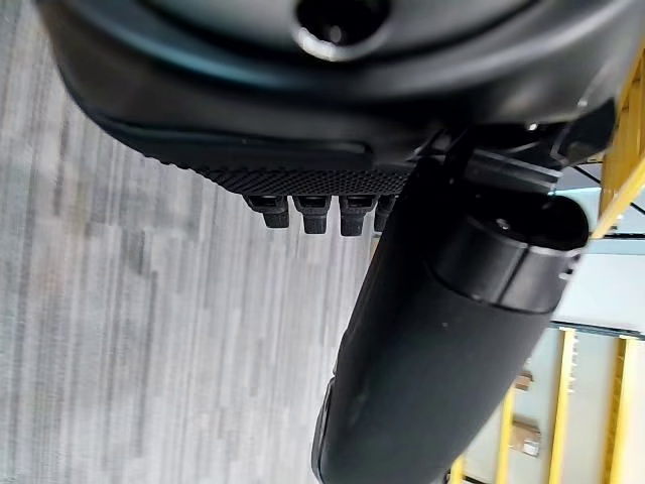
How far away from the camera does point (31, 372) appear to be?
0.532m

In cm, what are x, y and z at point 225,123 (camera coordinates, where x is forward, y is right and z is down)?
(5.3, -2.0, -2.3)

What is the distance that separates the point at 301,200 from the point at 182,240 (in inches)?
28.15

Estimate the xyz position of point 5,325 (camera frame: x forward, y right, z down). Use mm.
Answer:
(500, -554, 116)

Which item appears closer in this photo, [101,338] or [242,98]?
[242,98]

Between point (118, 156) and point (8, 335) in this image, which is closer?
point (8, 335)

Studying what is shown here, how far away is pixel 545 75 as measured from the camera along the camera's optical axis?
4.3 centimetres

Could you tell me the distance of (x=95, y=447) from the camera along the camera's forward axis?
0.624 meters

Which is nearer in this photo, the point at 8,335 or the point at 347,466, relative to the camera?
the point at 347,466

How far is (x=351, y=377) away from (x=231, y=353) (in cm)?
95.0

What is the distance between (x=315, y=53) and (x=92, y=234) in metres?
0.733

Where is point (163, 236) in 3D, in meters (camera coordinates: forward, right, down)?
(0.720, -0.409, -0.045)

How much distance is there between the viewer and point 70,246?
1.871 feet

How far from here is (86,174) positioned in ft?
1.914

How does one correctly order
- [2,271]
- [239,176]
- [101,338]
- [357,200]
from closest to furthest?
[239,176]
[357,200]
[2,271]
[101,338]

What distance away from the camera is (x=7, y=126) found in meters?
0.485

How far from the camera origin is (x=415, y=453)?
2.44 inches

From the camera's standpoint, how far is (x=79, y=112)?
0.566 meters

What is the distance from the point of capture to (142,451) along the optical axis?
2.327 ft

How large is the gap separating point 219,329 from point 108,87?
2.979 ft

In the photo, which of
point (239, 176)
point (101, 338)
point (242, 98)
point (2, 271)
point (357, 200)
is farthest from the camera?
point (101, 338)

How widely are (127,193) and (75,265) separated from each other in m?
0.174

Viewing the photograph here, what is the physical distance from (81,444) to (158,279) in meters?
0.350
